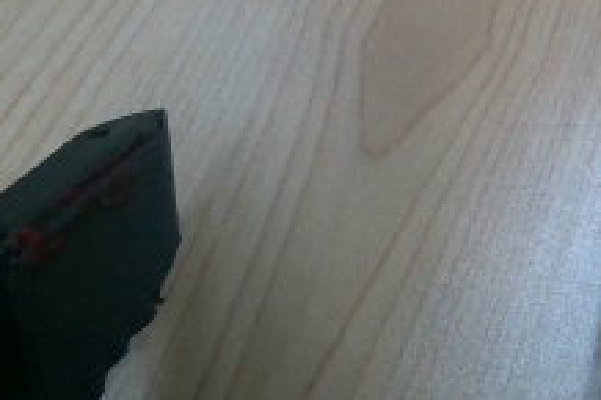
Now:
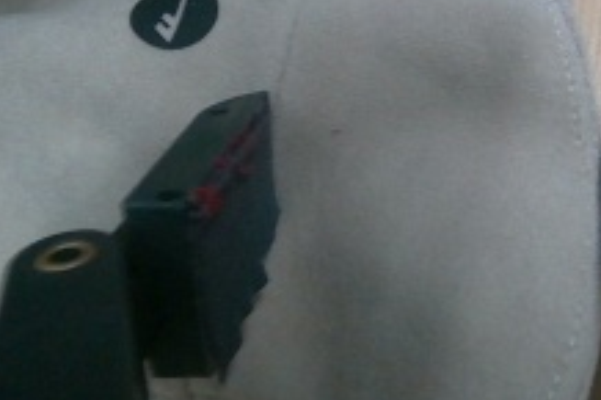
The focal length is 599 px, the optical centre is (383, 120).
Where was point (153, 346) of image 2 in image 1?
on the gripper
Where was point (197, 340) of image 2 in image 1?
on the gripper
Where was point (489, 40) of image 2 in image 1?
out of view
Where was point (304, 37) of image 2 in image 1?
out of view
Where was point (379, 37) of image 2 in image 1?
out of view
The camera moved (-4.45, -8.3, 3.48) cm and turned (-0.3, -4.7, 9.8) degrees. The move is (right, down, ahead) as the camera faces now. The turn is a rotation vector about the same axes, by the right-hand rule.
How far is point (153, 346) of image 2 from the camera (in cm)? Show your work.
Same point in image 1: it moves with the camera, so can't triangulate
Depth ~ 6.5 cm
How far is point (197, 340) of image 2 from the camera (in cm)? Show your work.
Same point in image 1: it moves with the camera, so can't triangulate
Depth ~ 6.6 cm
